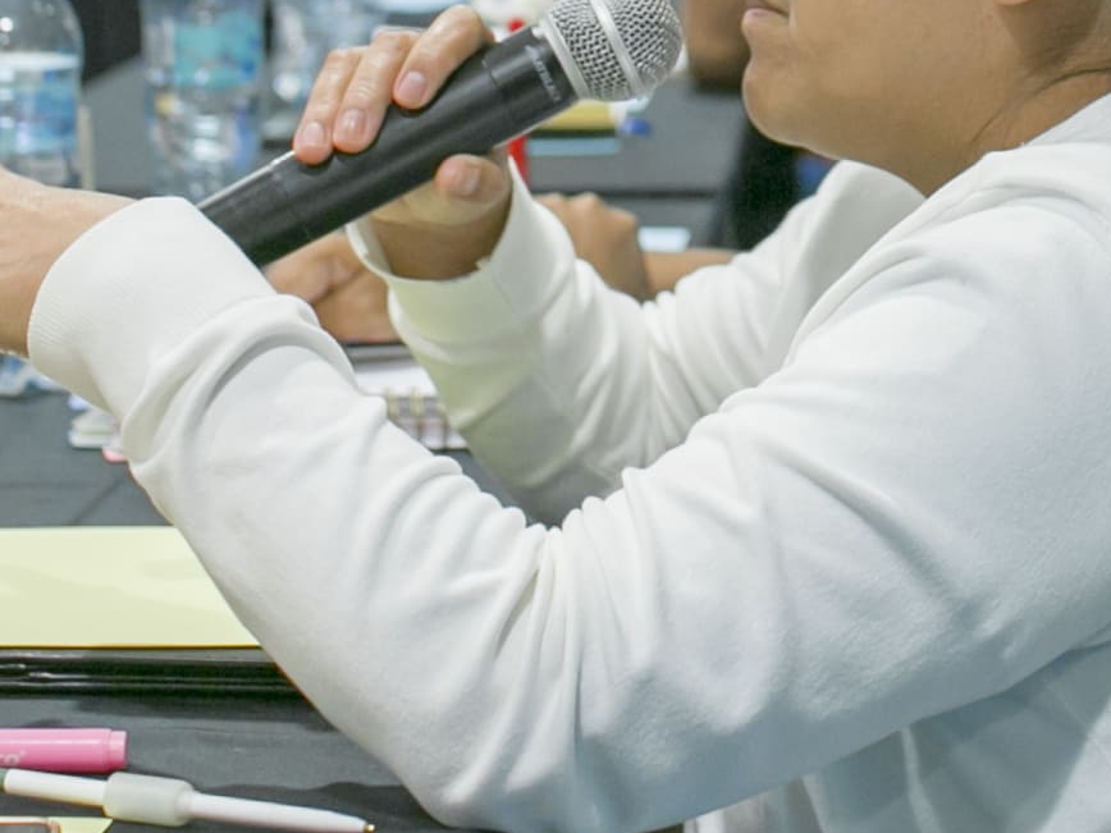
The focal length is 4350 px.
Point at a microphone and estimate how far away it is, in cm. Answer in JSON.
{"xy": [460, 115], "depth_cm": 165.9}
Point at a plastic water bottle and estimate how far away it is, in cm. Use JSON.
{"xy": [8, 94], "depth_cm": 232.6}
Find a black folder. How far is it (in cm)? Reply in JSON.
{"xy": [42, 664], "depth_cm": 157.3}
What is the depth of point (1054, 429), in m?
1.416
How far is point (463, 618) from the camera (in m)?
1.405
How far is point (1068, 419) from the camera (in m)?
1.418
